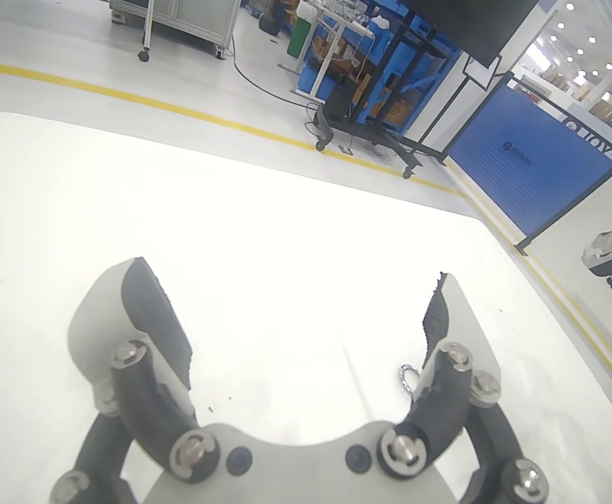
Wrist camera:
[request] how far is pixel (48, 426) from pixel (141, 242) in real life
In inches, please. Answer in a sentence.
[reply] Measured point to point, pixel (141, 242) and pixel (48, 426) are 6.7 inches apart.
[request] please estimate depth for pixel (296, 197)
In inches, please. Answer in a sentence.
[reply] The range from the camera to pixel (296, 197) is 18.3 inches.
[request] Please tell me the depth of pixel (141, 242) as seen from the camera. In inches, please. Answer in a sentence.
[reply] The distance between the lens and pixel (141, 242) is 11.3 inches.
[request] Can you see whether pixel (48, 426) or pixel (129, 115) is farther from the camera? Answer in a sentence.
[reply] Of pixel (48, 426) and pixel (129, 115), the more distant from the viewpoint is pixel (129, 115).
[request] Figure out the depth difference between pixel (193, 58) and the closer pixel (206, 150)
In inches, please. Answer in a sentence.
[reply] The difference in camera distance, pixel (193, 58) minus pixel (206, 150), is 29.7 inches.
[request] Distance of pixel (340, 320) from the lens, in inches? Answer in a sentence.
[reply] The estimated depth of pixel (340, 320) from the camera is 13.3 inches.
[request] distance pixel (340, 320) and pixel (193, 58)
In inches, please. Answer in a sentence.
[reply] A string stretched from pixel (340, 320) to pixel (193, 58) would measure 111.0 inches.
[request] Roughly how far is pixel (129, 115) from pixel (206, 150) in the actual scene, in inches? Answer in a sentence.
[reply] The Euclidean distance from pixel (129, 115) to pixel (206, 150) measures 17.3 inches.
